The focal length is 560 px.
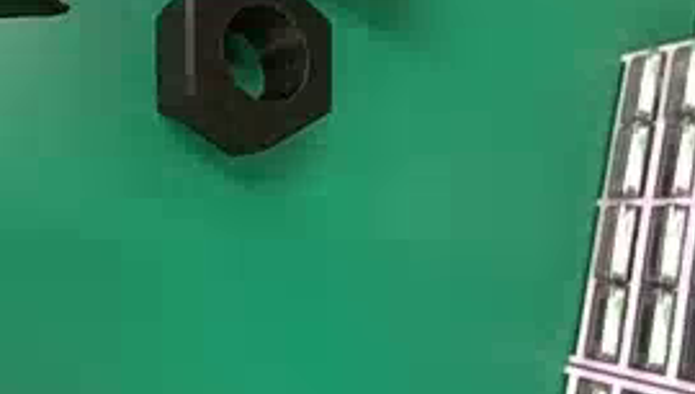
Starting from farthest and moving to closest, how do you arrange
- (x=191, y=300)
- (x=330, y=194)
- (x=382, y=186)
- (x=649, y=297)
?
(x=649, y=297) → (x=382, y=186) → (x=330, y=194) → (x=191, y=300)

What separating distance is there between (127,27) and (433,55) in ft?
0.754

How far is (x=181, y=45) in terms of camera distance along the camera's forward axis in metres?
0.272

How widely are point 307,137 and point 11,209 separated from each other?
0.175 metres

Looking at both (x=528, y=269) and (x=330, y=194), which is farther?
(x=528, y=269)

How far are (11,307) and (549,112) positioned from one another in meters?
0.457

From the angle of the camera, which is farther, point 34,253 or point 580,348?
point 580,348

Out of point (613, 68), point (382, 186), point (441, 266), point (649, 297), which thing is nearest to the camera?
point (382, 186)

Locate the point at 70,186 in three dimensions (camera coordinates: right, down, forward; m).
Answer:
(-0.139, -0.005, 0.277)

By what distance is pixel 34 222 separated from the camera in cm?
26.6

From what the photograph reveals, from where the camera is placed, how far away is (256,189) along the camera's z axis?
13.38 inches

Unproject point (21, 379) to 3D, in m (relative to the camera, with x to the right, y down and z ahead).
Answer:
(-0.157, 0.088, 0.260)

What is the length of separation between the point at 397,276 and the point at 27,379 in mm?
244

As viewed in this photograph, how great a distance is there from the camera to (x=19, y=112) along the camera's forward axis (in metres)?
0.264

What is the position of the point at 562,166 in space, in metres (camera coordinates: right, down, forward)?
(0.205, -0.029, 0.534)

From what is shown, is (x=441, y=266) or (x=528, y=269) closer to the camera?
(x=441, y=266)

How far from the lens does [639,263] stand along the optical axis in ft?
1.686

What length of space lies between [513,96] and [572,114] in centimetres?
9.1

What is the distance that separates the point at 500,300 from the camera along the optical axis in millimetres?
480

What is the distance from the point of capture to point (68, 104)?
0.278m

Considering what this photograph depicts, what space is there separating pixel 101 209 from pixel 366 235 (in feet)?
0.582

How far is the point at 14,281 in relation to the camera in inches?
10.21

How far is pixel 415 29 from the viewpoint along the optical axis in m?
0.424
